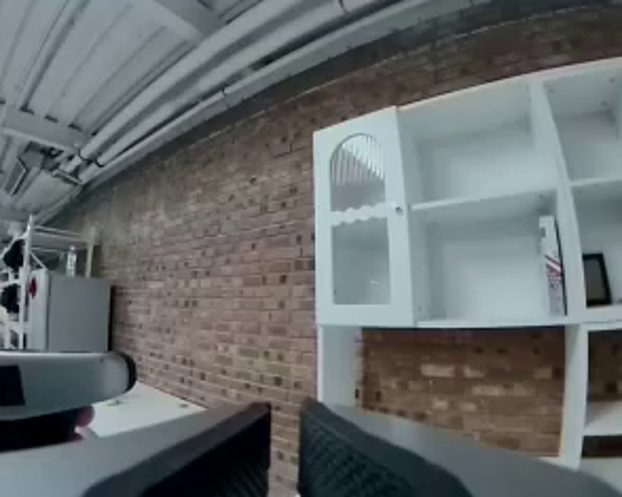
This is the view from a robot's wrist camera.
excess range of pixel x=13, y=265 relative to pixel x=267, y=307: 0.8 m.
pixel x=252, y=218 camera distance: 1.6 m.
line length pixel x=301, y=149 to pixel x=13, y=265: 2.9 m.
lens-to-pixel x=301, y=149 distance: 1.5 m.
depth offset pixel x=144, y=166 relative to pixel x=350, y=32: 1.1 m.
camera-to-pixel x=144, y=161 distance: 2.4 m.
d(pixel x=350, y=32, pixel x=144, y=161): 2.0 m.
